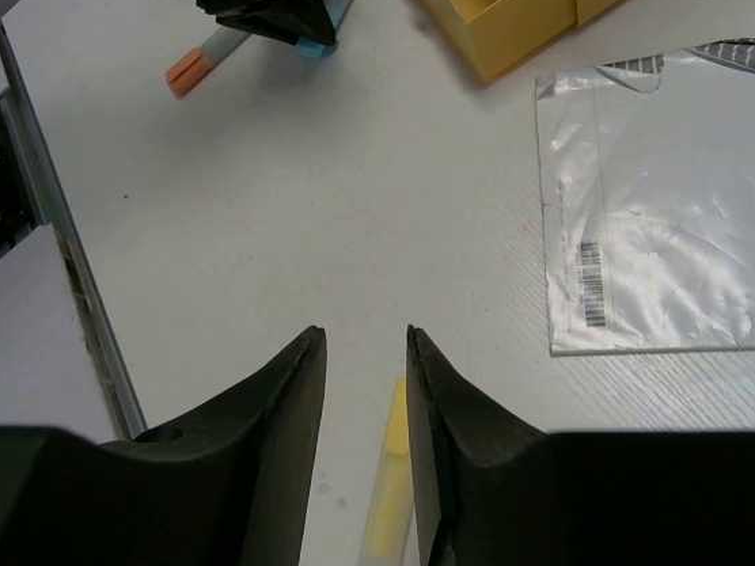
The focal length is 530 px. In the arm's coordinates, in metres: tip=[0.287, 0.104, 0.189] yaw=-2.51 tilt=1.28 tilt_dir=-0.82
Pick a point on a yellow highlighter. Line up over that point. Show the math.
Yellow highlighter: pixel (379, 562)
Going straight down, the gripper lands at: (484, 418)
Gap right in the picture ≈ -0.064 m
Gap up in the picture ≈ -0.077 m
Picture right, in the arm's axes = (cos(yaw), sin(yaw)) = (cos(-2.51), sin(-2.51)) = (-0.807, -0.590)
Picture up, in the arm's axes = (-sin(yaw), cos(yaw)) = (0.590, -0.807)
Move = gap right × picture right + gap up × picture up = -0.064 × (-0.807, -0.590) + (-0.077) × (0.590, -0.807) = (0.006, 0.100) m
Goal = tip + move = (0.287, 0.104) + (0.006, 0.100) = (0.293, 0.204) m
Length of the move = √(0.006² + 0.100²) = 0.100 m
Lined up before moving (within 0.02 m)? 0.100 ≥ 0.02, so no
